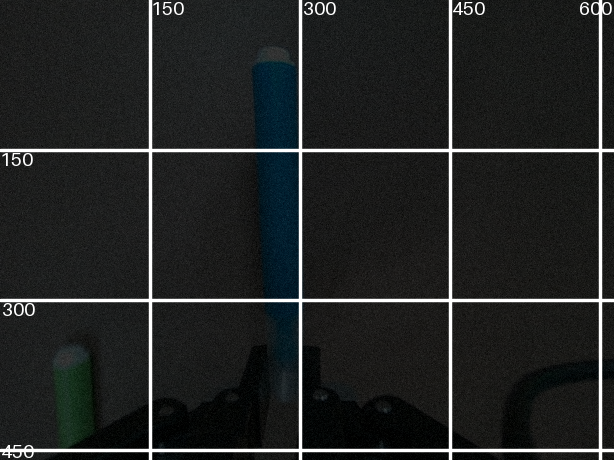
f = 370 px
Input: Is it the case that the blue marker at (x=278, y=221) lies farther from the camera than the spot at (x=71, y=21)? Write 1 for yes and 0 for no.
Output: 0
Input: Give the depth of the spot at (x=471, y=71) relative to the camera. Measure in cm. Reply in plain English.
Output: Roughly 21.2 centimeters from the viewpoint.
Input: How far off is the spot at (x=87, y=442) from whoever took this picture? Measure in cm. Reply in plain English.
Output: I'd say 9.6 centimeters.
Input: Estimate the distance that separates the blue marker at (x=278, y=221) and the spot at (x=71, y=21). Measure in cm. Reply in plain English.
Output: 14.1 centimeters
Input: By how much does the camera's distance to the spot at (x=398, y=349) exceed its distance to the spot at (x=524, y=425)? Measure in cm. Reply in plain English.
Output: Estimated 6.1 centimeters.
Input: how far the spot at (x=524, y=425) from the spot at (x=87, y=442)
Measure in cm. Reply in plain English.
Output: It's about 16.7 centimeters.
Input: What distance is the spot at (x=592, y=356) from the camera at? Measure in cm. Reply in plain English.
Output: It's 25.3 centimeters away.
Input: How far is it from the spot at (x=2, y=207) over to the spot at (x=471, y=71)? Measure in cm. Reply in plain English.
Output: Looks like 25.2 centimeters.
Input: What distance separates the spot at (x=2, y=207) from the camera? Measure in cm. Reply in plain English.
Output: Roughly 17.0 centimeters from the viewpoint.
